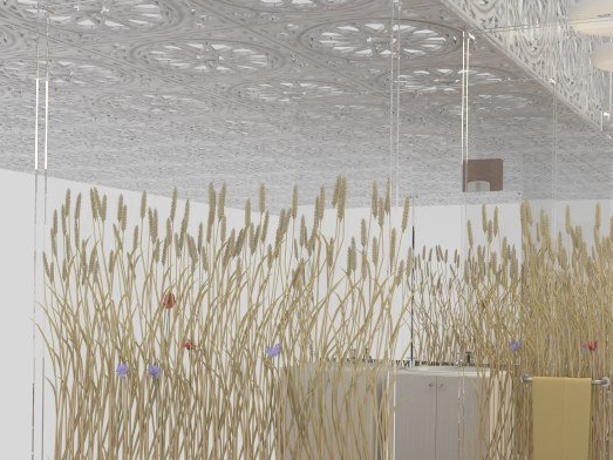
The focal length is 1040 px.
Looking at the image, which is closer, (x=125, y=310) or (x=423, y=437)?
(x=125, y=310)

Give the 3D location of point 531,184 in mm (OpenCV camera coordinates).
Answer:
(1120, -223, 5177)

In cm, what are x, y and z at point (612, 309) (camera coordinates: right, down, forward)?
(147, 38, 496)

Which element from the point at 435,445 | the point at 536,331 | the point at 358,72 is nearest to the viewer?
the point at 358,72

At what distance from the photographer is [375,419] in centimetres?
412

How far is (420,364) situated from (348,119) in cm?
281

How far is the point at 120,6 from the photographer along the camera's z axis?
4.81m

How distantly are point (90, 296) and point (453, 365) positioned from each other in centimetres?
269

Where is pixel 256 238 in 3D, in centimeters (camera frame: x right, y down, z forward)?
(-21, 4, 442)

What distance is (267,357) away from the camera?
4355 mm

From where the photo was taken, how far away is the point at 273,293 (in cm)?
436

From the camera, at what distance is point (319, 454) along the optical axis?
422cm

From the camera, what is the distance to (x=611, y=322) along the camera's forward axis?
496 cm

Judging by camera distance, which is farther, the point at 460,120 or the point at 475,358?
the point at 460,120

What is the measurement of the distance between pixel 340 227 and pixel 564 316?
1453mm

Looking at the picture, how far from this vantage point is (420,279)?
22.0 feet

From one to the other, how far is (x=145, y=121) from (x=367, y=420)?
1.68m

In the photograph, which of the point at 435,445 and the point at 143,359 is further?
the point at 435,445

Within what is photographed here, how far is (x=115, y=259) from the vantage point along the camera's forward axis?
4732 mm

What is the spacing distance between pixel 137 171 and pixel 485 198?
1763mm

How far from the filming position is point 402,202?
267 inches

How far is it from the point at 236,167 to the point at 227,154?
0.07 metres

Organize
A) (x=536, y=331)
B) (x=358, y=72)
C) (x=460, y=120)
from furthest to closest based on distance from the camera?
(x=460, y=120), (x=536, y=331), (x=358, y=72)
